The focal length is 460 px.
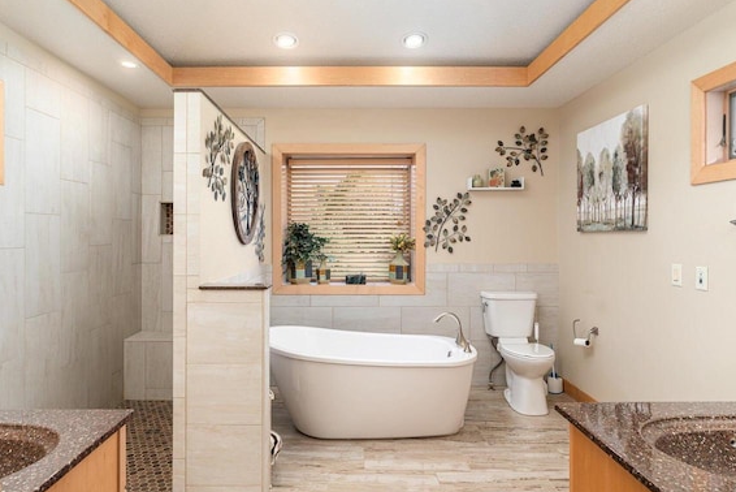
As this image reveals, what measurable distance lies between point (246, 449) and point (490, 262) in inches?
106

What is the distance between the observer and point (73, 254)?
307 cm

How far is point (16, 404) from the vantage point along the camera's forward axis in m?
2.52

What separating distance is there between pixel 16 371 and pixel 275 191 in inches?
89.1

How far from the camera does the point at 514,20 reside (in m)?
2.80

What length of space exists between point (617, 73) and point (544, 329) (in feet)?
7.04

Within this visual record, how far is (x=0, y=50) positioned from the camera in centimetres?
239

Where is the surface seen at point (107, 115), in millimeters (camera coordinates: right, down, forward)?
(-1991, -997, 3466)

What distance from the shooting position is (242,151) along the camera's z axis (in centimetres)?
309

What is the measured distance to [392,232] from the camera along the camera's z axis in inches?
174

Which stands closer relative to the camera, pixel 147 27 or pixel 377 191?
pixel 147 27

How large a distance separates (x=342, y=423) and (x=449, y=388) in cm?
72

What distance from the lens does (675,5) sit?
7.70ft

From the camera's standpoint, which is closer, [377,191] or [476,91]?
[476,91]

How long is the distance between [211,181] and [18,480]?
1.79m

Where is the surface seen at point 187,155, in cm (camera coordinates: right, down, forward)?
(-88, -44, 222)

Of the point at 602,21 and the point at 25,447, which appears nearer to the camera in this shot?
the point at 25,447

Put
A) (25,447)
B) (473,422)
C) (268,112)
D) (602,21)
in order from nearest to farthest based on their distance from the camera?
(25,447) < (602,21) < (473,422) < (268,112)

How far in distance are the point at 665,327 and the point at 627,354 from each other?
442mm

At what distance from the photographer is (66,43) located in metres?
2.67

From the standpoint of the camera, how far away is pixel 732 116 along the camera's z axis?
2.44 m

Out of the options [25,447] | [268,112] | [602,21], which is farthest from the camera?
[268,112]

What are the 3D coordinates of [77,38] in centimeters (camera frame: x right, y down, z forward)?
(-167, -119, 261)
